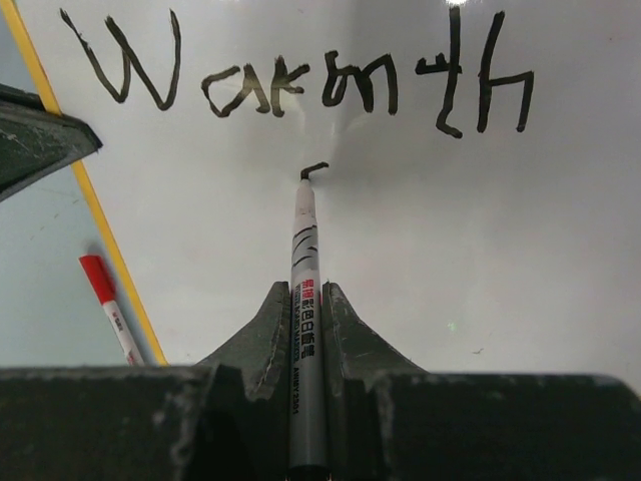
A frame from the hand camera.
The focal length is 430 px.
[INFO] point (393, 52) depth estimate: 15.9 centimeters
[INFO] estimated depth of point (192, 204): 20.8 centimeters
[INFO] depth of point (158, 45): 16.0 centimeters
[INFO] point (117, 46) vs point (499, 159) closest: point (117, 46)
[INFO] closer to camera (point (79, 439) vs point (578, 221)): point (79, 439)
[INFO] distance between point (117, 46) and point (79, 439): 16.8 centimeters
